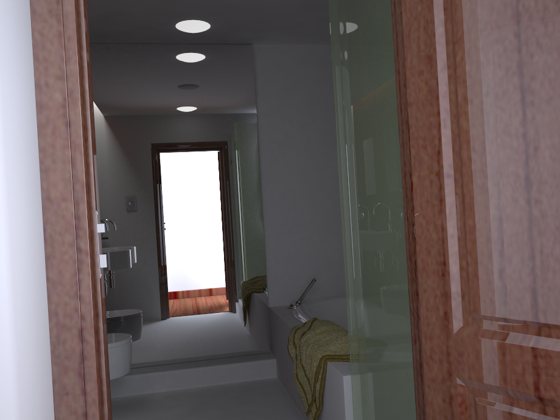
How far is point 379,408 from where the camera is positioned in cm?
189

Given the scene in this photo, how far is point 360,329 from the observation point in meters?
2.05

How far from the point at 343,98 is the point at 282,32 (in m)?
1.73

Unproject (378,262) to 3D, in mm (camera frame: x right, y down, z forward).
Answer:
(335, 178, 1817)

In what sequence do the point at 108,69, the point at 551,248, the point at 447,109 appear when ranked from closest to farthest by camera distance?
1. the point at 551,248
2. the point at 447,109
3. the point at 108,69

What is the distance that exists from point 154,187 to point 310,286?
125 cm

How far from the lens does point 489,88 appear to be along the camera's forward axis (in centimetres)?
102

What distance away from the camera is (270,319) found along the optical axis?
379 centimetres

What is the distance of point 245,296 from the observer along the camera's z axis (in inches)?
149

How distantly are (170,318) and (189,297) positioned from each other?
0.62 ft

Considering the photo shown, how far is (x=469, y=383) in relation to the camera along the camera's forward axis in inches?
42.7

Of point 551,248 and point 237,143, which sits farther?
point 237,143

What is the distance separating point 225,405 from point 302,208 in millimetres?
1453

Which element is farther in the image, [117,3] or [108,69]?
[108,69]

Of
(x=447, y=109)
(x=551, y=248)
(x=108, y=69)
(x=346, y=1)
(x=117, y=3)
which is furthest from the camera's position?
(x=108, y=69)

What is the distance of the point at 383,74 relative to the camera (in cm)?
169

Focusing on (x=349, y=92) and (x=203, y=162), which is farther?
(x=203, y=162)

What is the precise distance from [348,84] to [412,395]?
112 cm

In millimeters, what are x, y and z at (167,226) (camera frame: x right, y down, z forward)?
(-770, 114, 3700)

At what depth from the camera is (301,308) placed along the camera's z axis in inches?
137

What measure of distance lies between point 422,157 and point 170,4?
238cm

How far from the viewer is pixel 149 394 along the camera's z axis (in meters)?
3.47

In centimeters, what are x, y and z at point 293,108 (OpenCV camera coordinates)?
(10, -73, 391)
